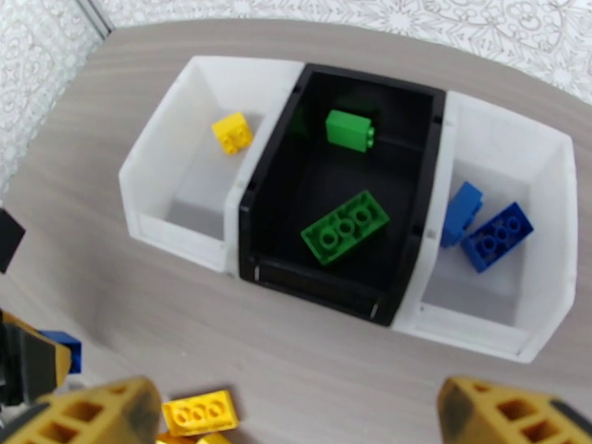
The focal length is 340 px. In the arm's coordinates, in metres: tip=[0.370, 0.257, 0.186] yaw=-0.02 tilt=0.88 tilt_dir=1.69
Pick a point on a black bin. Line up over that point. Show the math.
Black bin: at (263, 183)
Where the gripper would land: (346, 378)
Offset right in the image ~ -0.046 m
Offset up in the image ~ 0.131 m
Image right, in the arm's axes = (cos(yaw), sin(yaw)) = (cos(-0.02), sin(-0.02)) = (1.000, -0.020)
Image up, in the arm's axes = (-sin(yaw), cos(yaw)) = (0.020, 1.000)
Move = offset right * image right + offset up * image up = -0.046 * (1.000, -0.020) + 0.131 * (0.020, 1.000) = (-0.043, 0.132) m
New position = tip + move = (0.370, 0.257) + (-0.043, 0.132) = (0.327, 0.389) m
Distance to move = sqrt((-0.043)**2 + 0.132**2) = 0.139 m
Lined up to begin with (within 0.02 m)? 0.139 >= 0.02, so no
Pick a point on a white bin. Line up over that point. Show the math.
White bin: at (166, 146)
Where the gripper would land: (346, 378)
Offset right in the image ~ -0.151 m
Offset up in the image ~ 0.198 m
Image right, in the arm's axes = (cos(yaw), sin(yaw)) = (cos(-0.02), sin(-0.02)) = (1.000, -0.020)
Image up, in the arm's axes = (-sin(yaw), cos(yaw)) = (0.020, 1.000)
Move = offset right * image right + offset up * image up = -0.151 * (1.000, -0.020) + 0.198 * (0.020, 1.000) = (-0.147, 0.201) m
New position = tip + move = (0.370, 0.257) + (-0.147, 0.201) = (0.223, 0.458) m
Distance to move = sqrt((-0.147)**2 + 0.201**2) = 0.249 m
Lined up to begin with (within 0.02 m)? 0.249 >= 0.02, so no
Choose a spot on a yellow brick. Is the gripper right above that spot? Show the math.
Yellow brick: at (231, 133)
Where the gripper would land: (346, 378)
Offset right in the image ~ -0.093 m
Offset up in the image ~ 0.217 m
Image right, in the arm's axes = (cos(yaw), sin(yaw)) = (cos(-0.02), sin(-0.02)) = (1.000, -0.020)
Image up, in the arm's axes = (-sin(yaw), cos(yaw)) = (0.020, 1.000)
Move = offset right * image right + offset up * image up = -0.093 * (1.000, -0.020) + 0.217 * (0.020, 1.000) = (-0.089, 0.219) m
New position = tip + move = (0.370, 0.257) + (-0.089, 0.219) = (0.281, 0.476) m
Distance to move = sqrt((-0.089)**2 + 0.219**2) = 0.236 m
Lined up (within 0.02 m)? 0.236 >= 0.02, so no
